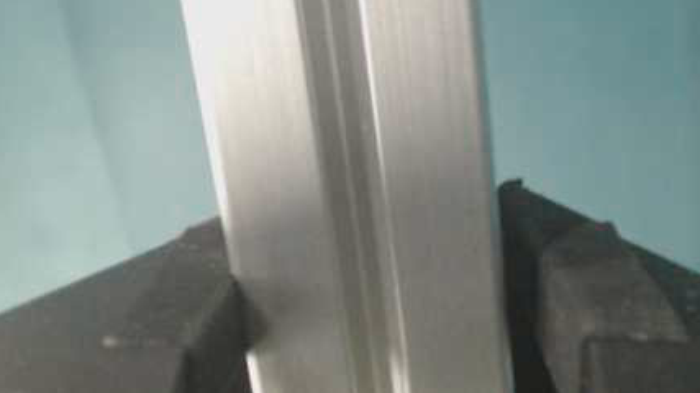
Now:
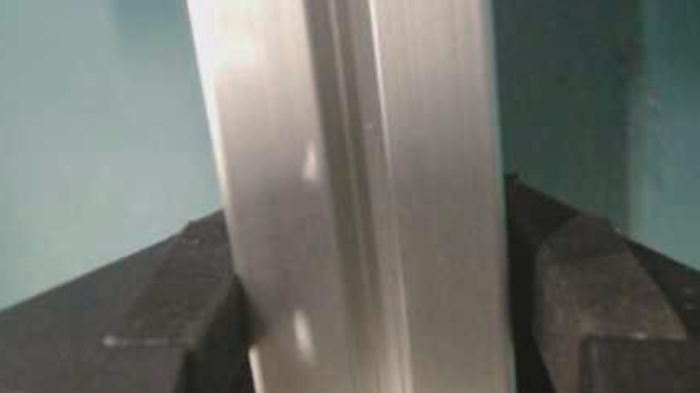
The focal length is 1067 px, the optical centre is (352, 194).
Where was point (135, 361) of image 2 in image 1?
on the gripper
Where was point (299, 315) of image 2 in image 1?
moved
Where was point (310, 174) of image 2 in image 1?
moved
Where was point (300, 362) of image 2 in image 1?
moved
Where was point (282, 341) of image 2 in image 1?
moved
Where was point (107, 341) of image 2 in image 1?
on the gripper
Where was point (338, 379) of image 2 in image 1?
moved
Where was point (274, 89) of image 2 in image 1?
moved
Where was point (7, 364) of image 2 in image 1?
on the gripper
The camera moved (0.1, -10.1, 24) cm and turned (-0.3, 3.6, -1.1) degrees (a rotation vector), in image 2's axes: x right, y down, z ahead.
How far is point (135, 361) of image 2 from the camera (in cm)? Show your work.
Match in image 1: it moves with the camera, so can't triangulate
Depth by eye ≈ 8.9 cm
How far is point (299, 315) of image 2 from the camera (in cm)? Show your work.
Match in image 1: it moved, so can't triangulate
Depth by eye ≈ 11.3 cm
